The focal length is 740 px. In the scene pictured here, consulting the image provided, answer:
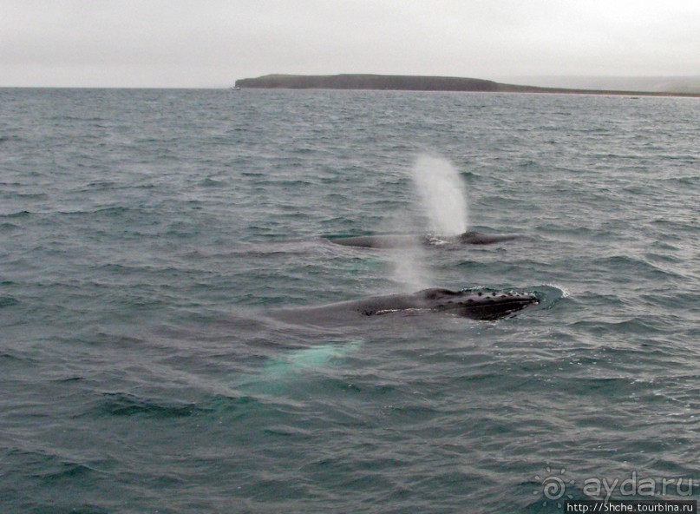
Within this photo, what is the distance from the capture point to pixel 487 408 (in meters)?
11.7

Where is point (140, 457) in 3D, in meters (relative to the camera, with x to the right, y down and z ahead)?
(-2.91, 2.78, 10.20)

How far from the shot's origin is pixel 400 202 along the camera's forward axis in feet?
104

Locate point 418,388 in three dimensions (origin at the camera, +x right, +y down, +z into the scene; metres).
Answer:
(1.15, 2.20, 12.34)

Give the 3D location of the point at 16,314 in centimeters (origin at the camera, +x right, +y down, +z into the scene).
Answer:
(-740, 128, 1636)

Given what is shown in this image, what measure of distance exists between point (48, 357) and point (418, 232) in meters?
14.6

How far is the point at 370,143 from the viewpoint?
57844 mm

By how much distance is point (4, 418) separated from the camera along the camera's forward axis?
37.3 feet

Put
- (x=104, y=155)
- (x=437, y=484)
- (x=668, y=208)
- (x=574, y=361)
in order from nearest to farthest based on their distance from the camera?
(x=437, y=484) → (x=574, y=361) → (x=668, y=208) → (x=104, y=155)

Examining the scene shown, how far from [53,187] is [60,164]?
9.34 m

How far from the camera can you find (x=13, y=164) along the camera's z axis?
41.4 metres

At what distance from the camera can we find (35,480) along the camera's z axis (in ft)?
31.8

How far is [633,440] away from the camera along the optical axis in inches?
412

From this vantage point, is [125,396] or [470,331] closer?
[125,396]

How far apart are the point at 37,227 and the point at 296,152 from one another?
2696 centimetres

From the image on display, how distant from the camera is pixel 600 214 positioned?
94.3 feet

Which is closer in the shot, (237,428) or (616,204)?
(237,428)

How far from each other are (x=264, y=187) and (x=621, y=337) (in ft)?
74.7

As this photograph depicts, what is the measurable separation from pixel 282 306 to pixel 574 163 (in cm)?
3376

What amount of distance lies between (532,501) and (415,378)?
12.6ft

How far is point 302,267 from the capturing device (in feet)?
67.3

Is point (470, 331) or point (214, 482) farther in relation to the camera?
point (470, 331)

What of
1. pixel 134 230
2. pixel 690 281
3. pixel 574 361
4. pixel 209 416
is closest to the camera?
pixel 209 416
